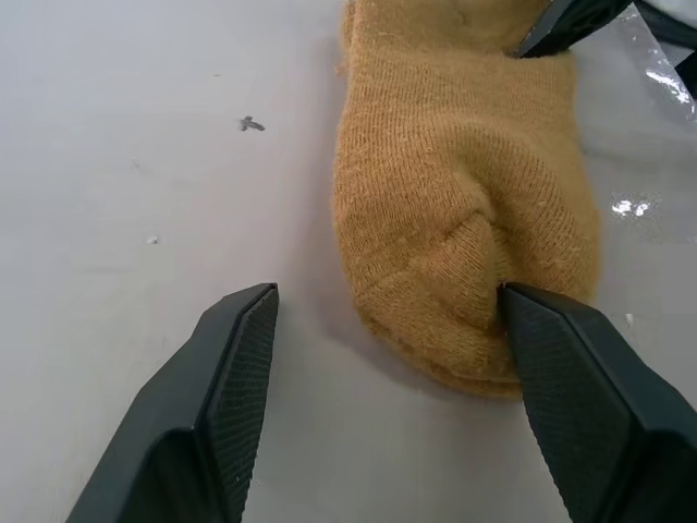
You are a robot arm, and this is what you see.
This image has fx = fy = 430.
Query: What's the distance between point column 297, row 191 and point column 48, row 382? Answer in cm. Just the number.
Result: 7.0
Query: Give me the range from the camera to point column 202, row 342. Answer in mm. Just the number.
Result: 72
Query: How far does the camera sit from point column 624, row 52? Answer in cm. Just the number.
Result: 19.9
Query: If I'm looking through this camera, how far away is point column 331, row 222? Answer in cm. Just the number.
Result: 10.9
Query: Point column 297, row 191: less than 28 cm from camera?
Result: yes
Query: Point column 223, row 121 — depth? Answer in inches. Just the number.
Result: 5.2
